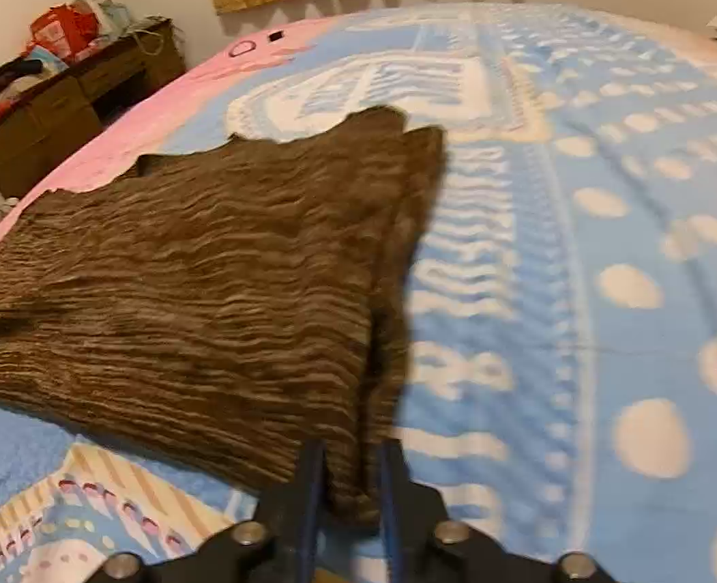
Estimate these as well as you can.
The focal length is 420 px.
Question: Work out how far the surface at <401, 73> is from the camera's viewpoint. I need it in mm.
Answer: around 410 mm

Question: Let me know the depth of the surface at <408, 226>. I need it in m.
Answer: around 0.193 m

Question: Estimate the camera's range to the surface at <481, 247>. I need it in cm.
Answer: around 18.4 cm

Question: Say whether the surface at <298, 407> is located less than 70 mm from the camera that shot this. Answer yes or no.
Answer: no

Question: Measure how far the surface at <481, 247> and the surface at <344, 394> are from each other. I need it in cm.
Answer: around 9.8 cm

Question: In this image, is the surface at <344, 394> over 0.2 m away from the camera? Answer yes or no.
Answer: no

